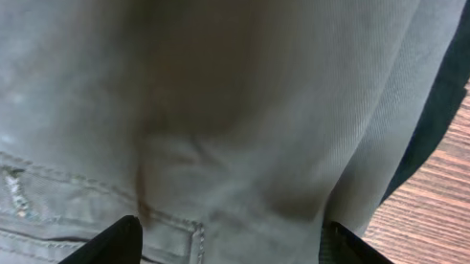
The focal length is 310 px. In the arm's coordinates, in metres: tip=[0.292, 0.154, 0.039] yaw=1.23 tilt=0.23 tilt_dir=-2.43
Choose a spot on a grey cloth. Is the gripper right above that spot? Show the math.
Grey cloth: pixel (184, 88)
Spot straight below the gripper: (236, 214)
Offset right in the picture: about -0.016 m
Offset up in the picture: about 0.043 m
Picture right, in the arm's axes = (cos(yaw), sin(yaw)) = (cos(1.23), sin(1.23)) = (0.334, 0.942)
Picture up, in the arm's axes = (-sin(yaw), cos(yaw)) = (-0.942, 0.334)
Move = offset right * picture right + offset up * picture up = -0.016 * (0.334, 0.942) + 0.043 * (-0.942, 0.334) = (-0.046, -0.001) m
Target = tip + move = (0.292, 0.154) + (-0.046, -0.001) = (0.246, 0.153) m
Distance to move = sqrt((-0.046)^2 + (-0.001)^2) = 0.046 m
Lined up (within 0.02 m)? 0.046 >= 0.02, so no
